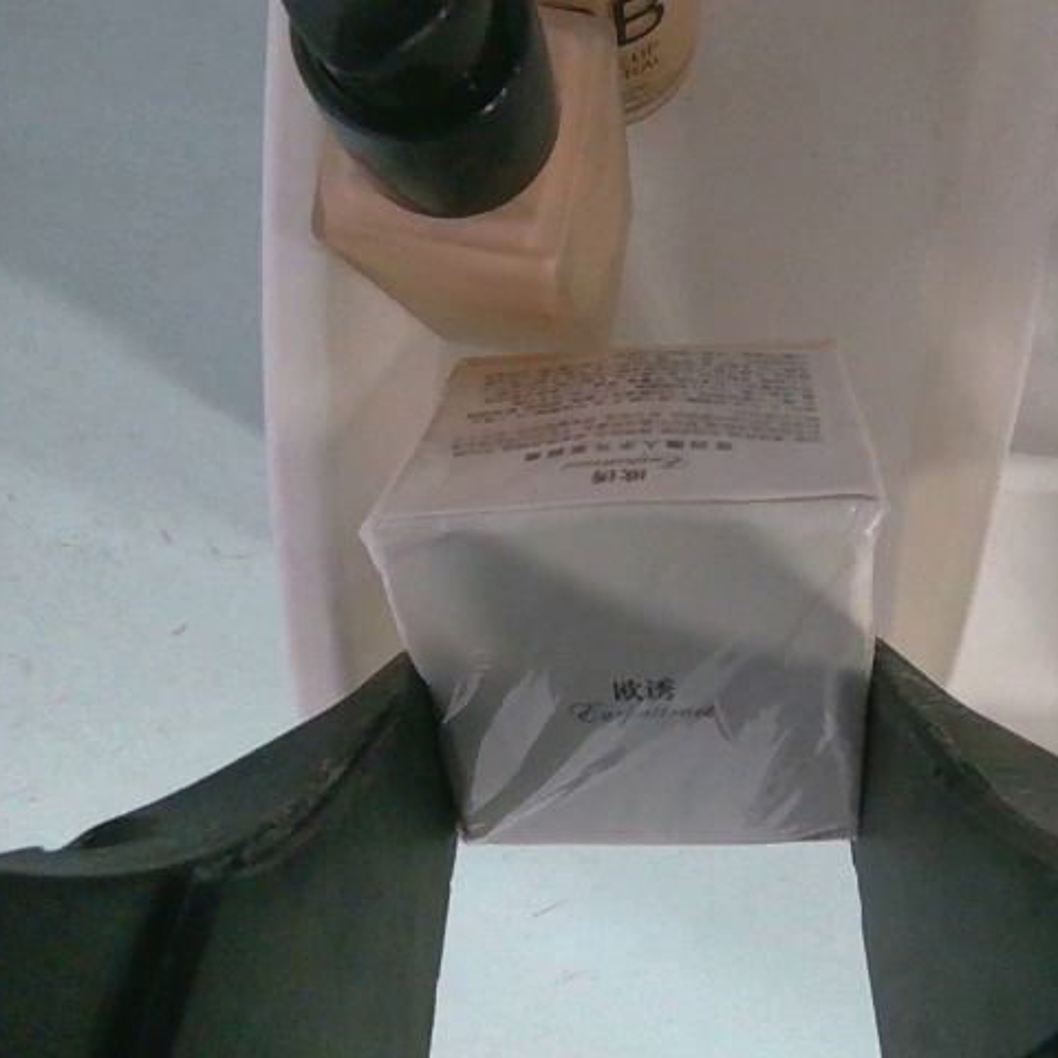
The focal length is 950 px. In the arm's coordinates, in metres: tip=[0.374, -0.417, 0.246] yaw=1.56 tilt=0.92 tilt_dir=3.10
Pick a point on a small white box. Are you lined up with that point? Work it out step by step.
Small white box: pixel (642, 596)
Going straight down, the gripper lands at: (656, 645)
Offset right in the image ≈ -0.002 m
Offset up in the image ≈ 0.009 m
Image right, in the arm's axes = (cos(yaw), sin(yaw)) = (cos(1.56), sin(1.56)) = (0.011, 1.000)
Image up, in the arm's axes = (-sin(yaw), cos(yaw)) = (-1.000, 0.011)
Move = offset right × image right + offset up × image up = -0.002 × (0.011, 1.000) + 0.009 × (-1.000, 0.011) = (-0.009, -0.002) m
Target = tip + move = (0.374, -0.417) + (-0.009, -0.002) = (0.365, -0.419) m
Length of the move = √((-0.009)² + (-0.002)²) = 0.009 m
Lined up (within 0.02 m)? 0.009 < 0.02, so yes
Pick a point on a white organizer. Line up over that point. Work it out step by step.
White organizer: pixel (962, 331)
Going straight down, the gripper lands at: (656, 645)
Offset right in the image ≈ 0.048 m
Offset up in the image ≈ 0.049 m
Image right, in the arm's axes = (cos(yaw), sin(yaw)) = (cos(1.56), sin(1.56)) = (0.011, 1.000)
Image up, in the arm's axes = (-sin(yaw), cos(yaw)) = (-1.000, 0.011)
Move = offset right × image right + offset up × image up = 0.048 × (0.011, 1.000) + 0.049 × (-1.000, 0.011) = (-0.048, 0.049) m
Target = tip + move = (0.374, -0.417) + (-0.048, 0.049) = (0.326, -0.368) m
Length of the move = √((-0.048)² + 0.049²) = 0.069 m
Lined up to begin with (within 0.02 m)? 0.069 ≥ 0.02, so no
